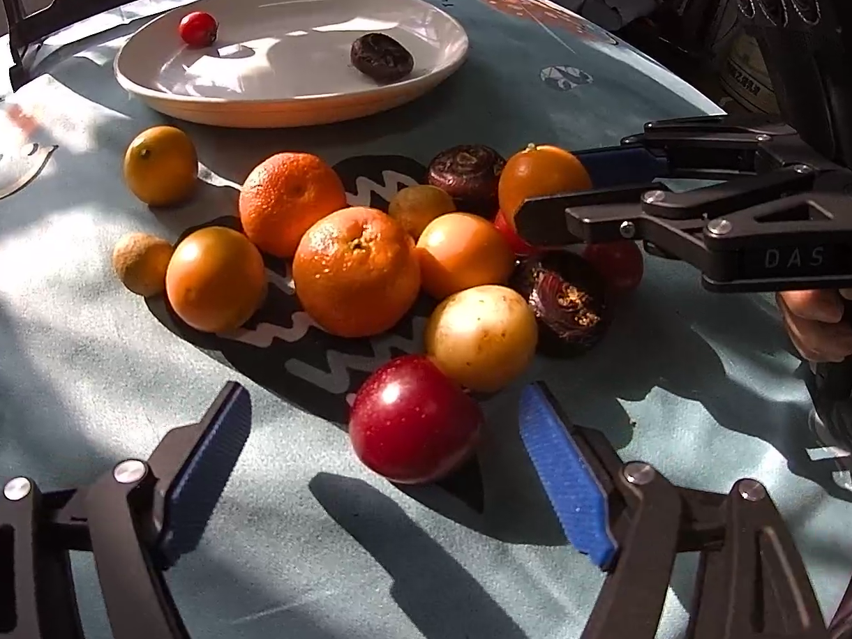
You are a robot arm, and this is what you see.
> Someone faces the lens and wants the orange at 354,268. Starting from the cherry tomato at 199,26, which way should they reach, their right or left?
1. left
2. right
1.
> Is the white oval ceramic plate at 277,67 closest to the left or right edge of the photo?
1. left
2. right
1.
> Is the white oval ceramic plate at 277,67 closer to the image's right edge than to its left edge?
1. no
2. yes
1.
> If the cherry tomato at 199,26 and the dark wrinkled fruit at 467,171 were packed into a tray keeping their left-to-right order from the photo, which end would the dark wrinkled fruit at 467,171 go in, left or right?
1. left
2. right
2.
